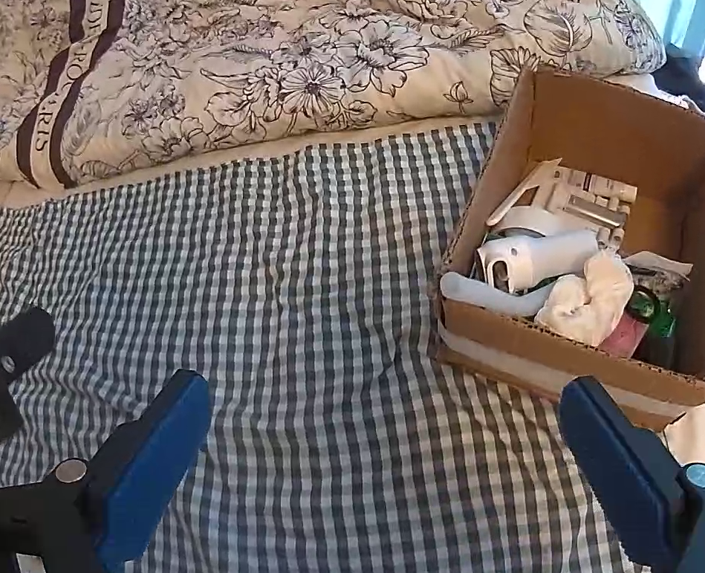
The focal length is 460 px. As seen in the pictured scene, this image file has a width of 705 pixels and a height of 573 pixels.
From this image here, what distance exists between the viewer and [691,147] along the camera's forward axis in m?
0.35

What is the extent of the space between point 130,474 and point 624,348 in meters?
0.35

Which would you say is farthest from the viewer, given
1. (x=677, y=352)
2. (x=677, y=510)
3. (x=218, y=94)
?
(x=218, y=94)

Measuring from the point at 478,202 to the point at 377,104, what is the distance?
0.893 feet

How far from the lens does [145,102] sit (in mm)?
612

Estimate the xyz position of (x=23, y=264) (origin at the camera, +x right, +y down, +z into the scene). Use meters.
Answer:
(-0.525, -0.021, 0.590)

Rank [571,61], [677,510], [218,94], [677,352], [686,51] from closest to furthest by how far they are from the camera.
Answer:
[677,510] → [677,352] → [571,61] → [218,94] → [686,51]

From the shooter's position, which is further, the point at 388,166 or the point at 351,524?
the point at 388,166

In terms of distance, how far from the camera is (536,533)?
0.32 m

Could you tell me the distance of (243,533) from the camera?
37.4cm

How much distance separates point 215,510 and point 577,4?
0.73 meters

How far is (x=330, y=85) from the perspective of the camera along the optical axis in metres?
0.55

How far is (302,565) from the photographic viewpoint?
1.152ft

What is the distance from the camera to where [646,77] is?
55.1cm

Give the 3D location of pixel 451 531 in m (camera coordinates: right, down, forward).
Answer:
(0.080, 0.211, 0.344)

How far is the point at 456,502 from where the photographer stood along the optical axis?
1.170ft

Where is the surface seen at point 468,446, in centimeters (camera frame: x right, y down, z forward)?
(9.9, 14.2, 37.6)

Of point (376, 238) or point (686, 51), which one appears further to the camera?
point (686, 51)

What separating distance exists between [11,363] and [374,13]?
630 mm

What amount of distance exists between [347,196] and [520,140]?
0.690 feet

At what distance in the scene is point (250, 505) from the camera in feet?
1.27

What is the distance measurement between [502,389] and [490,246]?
14.4cm
